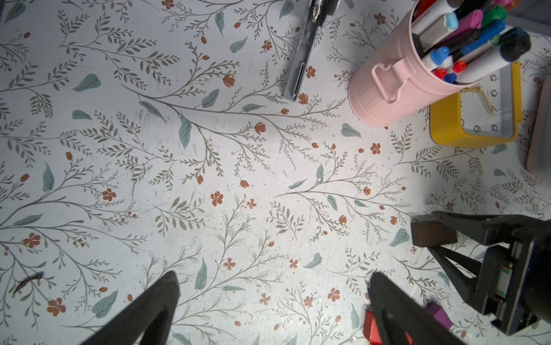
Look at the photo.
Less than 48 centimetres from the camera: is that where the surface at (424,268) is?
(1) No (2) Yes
2
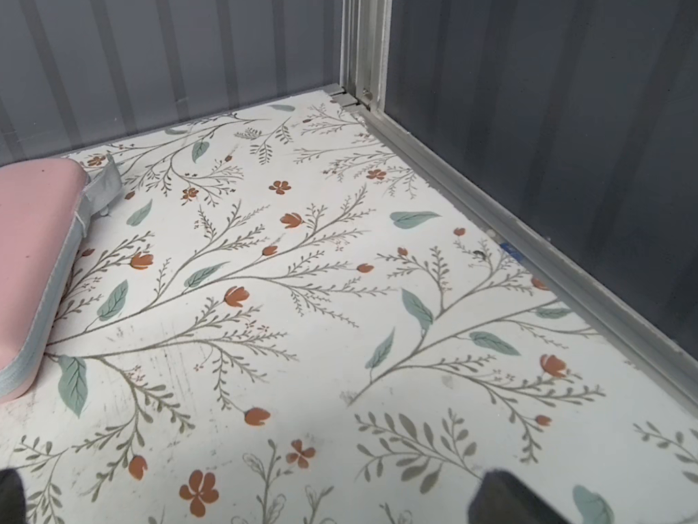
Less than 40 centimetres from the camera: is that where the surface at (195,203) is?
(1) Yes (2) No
1
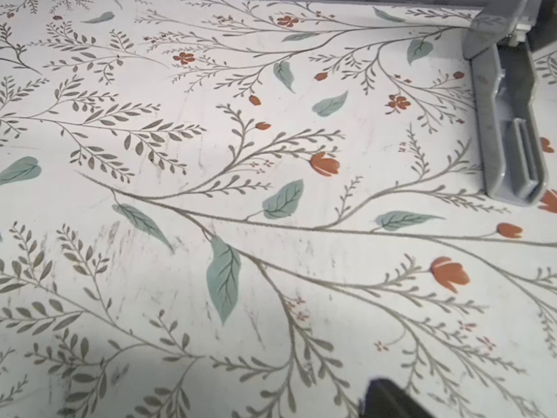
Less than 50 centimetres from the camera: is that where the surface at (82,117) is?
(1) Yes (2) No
1
